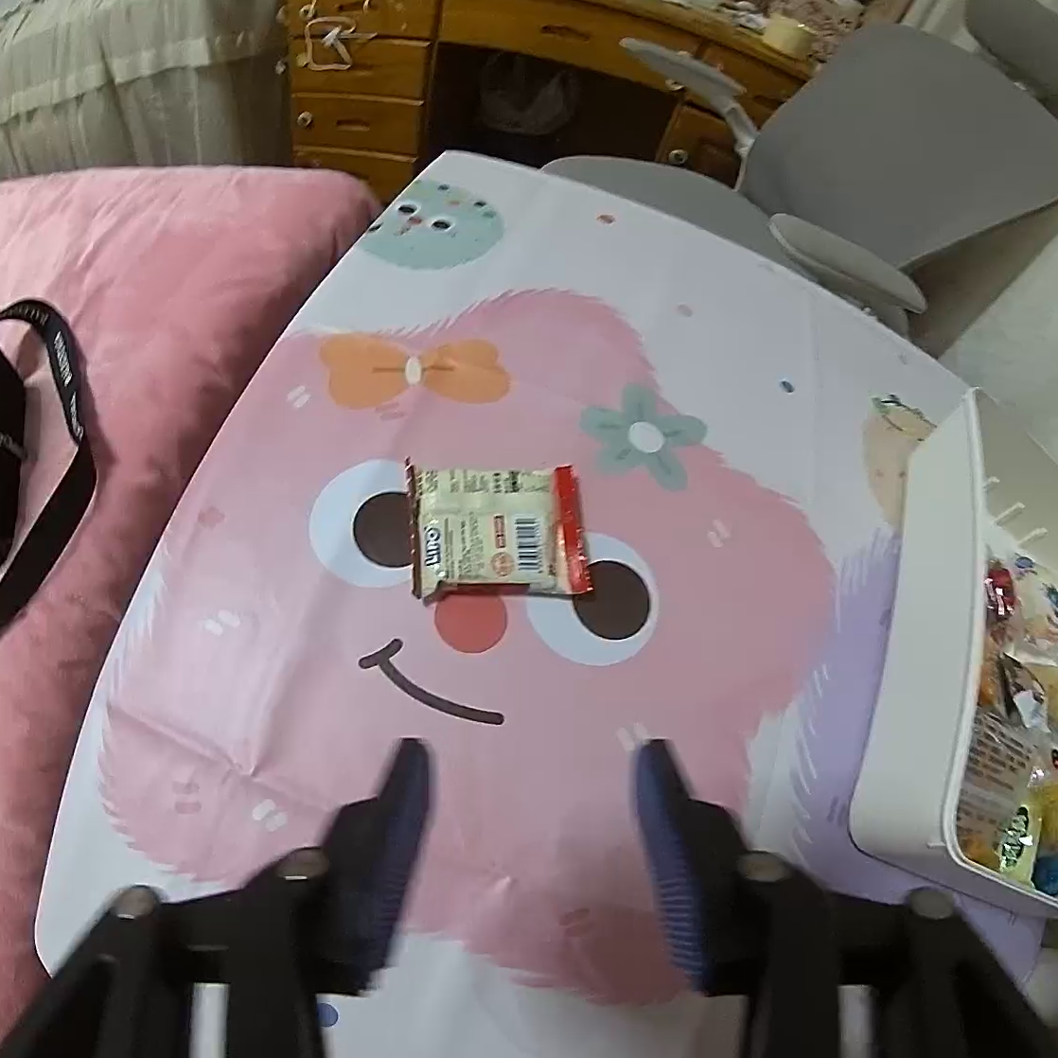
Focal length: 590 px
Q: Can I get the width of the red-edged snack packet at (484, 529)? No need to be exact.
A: 3 in
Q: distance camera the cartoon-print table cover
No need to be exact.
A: 14 in
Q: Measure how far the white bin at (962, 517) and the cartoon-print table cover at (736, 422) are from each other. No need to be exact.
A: 6 in
